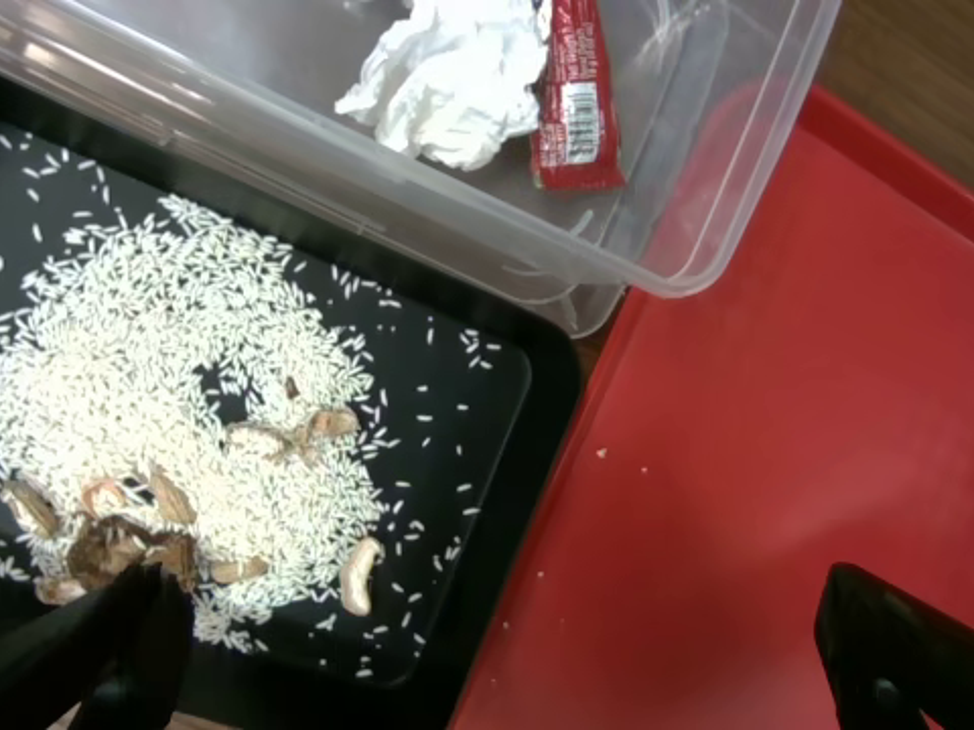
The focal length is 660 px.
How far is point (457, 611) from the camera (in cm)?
29.1
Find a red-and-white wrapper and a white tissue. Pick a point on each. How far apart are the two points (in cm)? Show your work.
Red-and-white wrapper: pixel (577, 138), depth ≈ 28.0 cm
White tissue: pixel (443, 94), depth ≈ 26.0 cm
Difference across the image ≈ 5.6 cm
Depth difference = 28.0 - 26.0 = 2.0 cm
Distance = √(difference across the image² + depth difference²) = √(5.6² + 2.0²) = 5.9 cm
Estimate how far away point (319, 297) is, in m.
0.280
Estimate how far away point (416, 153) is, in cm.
27.0
